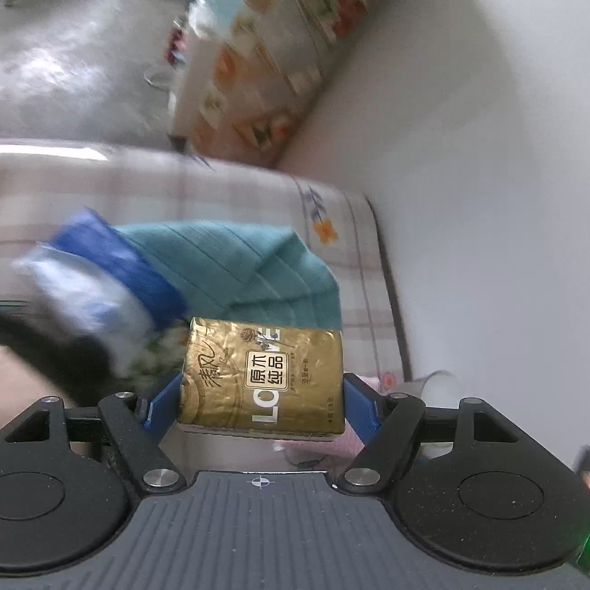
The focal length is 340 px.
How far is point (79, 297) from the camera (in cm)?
21.4
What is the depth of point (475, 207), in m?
0.297
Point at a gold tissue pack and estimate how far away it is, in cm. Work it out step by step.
Position in the image: (252, 380)
Edges: (183, 373), (341, 388)
Apparent size = √((341 - 183)² + (388 - 373)²) = 159 px
Actual size ≈ 5.7 cm
Depth = focal length × actual size / apparent size = 340 × 5.7 / 159 = 12.2 cm
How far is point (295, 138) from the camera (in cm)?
65.4
